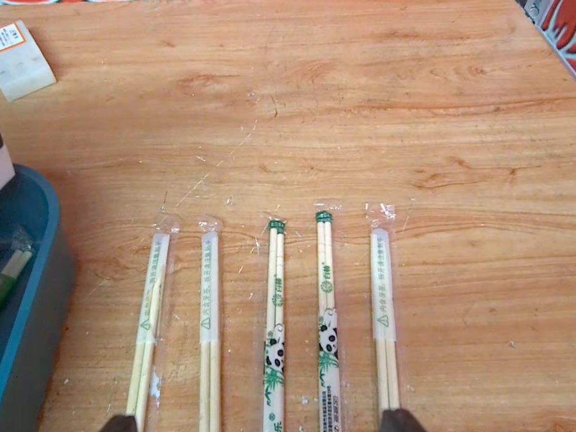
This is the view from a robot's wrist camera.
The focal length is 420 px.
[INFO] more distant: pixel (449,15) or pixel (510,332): pixel (449,15)
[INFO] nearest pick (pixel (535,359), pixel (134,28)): pixel (535,359)
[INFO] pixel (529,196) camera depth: 33.2 cm
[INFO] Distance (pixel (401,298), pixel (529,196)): 13.7 cm
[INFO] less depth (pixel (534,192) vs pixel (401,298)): pixel (401,298)
